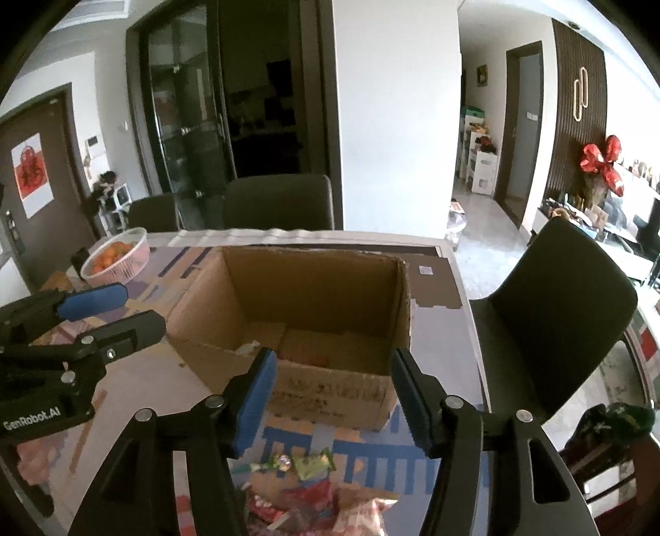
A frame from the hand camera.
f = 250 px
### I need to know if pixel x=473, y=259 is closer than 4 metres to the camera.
yes

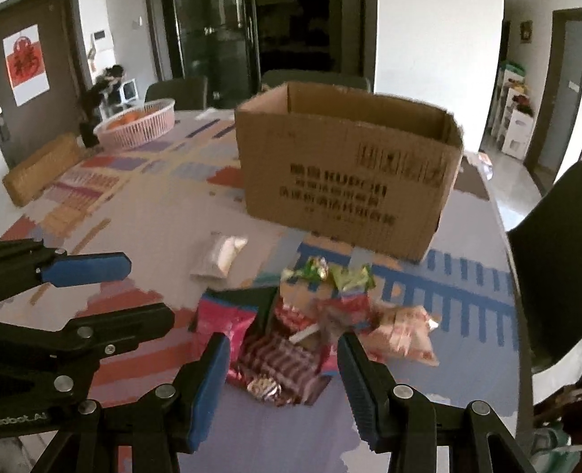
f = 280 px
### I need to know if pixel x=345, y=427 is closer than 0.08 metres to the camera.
no

